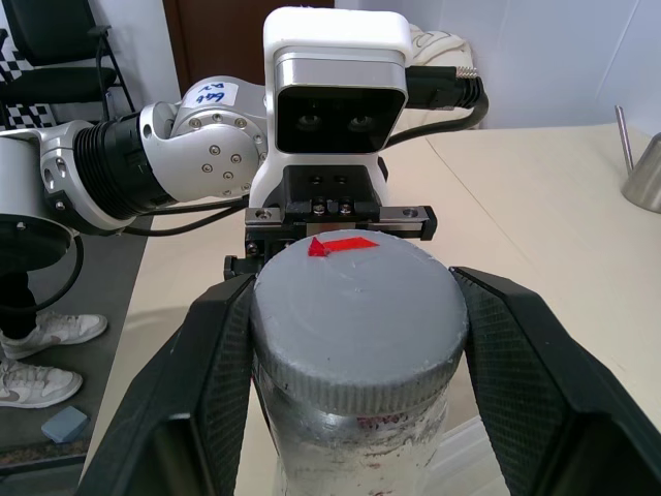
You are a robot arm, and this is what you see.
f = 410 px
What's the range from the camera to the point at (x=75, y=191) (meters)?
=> 0.232 m.
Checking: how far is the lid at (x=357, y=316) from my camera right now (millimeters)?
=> 87 mm.
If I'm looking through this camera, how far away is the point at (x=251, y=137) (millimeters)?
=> 224 mm.
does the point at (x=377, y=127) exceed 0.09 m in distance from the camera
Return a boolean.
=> True
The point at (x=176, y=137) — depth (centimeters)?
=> 22.2 cm.
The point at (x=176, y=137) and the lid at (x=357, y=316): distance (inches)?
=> 6.9 in.
